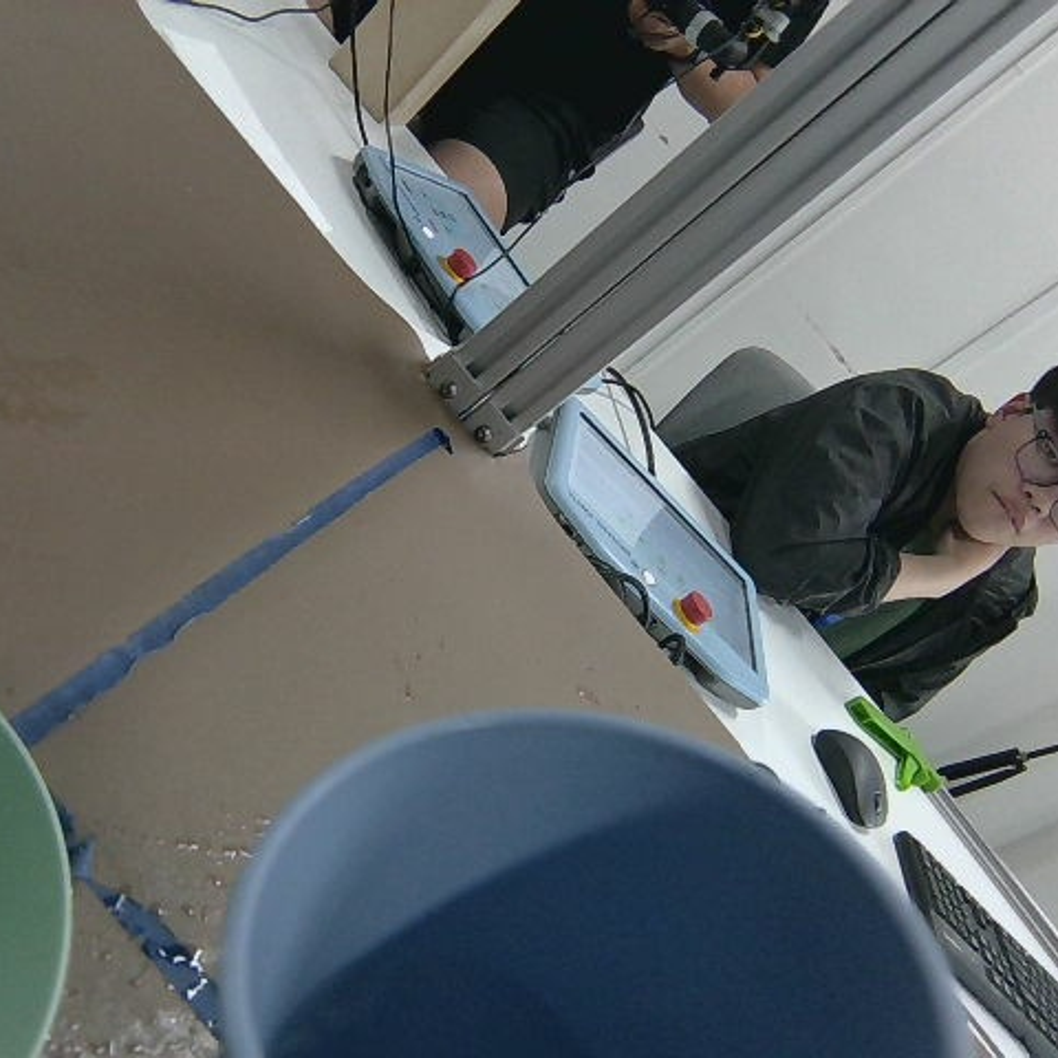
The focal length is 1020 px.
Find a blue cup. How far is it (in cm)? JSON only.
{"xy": [499, 882], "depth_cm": 16.4}
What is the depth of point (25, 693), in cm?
28.4
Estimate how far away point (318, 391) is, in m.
0.504
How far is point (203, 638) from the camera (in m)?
0.347
